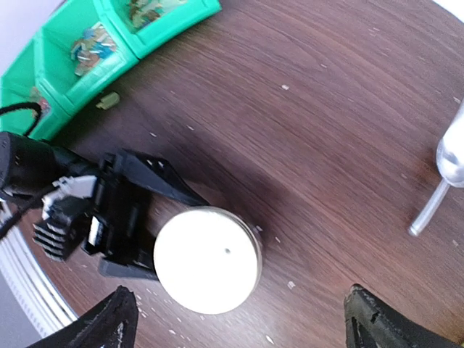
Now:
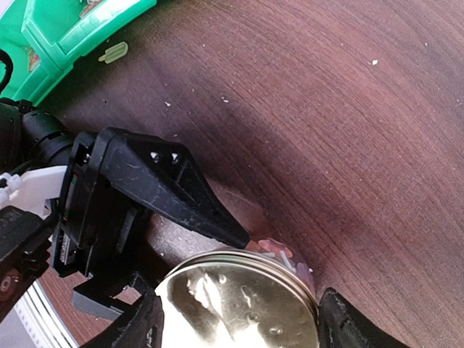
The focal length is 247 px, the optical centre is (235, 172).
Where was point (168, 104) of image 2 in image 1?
[153, 135]
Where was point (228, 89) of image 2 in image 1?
[191, 120]
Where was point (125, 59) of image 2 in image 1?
[117, 105]
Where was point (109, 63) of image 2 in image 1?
[106, 109]
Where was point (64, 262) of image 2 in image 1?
[92, 244]
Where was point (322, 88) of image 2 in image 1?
[251, 111]
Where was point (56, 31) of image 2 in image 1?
[64, 87]
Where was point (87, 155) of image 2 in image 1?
[108, 167]
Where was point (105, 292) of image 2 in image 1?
[125, 260]
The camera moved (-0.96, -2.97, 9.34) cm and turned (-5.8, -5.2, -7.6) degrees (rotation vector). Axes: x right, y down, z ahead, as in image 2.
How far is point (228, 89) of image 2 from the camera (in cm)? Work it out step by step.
Match in image 1: (191, 120)
Lens distortion: small
Without the rotation = (191, 120) rotated by (5.8, 5.2, 7.6) degrees = (222, 90)
Shift in x = 222 - 228 = -6 px, too small to triangulate
Depth ≈ 17.2 cm
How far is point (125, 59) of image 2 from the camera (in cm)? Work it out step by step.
Match in image 1: (117, 105)
Lens distortion: too large to triangulate
Depth ≈ 20.2 cm
